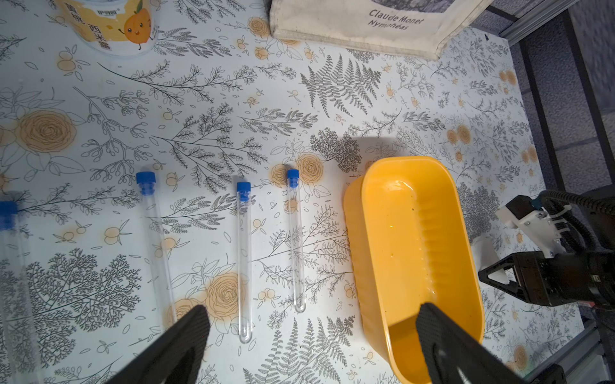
Prompt: What's the remaining forward stroke to the test tube at pixel (295, 228)?
Response: ~6.3 in

Prompt: teleop check: sideways distance from claw to the blue cap at pixel (293, 172)?
Response: Left by 0.8 in

Prompt: How far left/right must the TCP travel to sit in line with the test tube at pixel (295, 228)?
Response: Left by 0.7 in

Prompt: distance camera the blue cap at pixel (293, 172)
Response: ~10.7 in

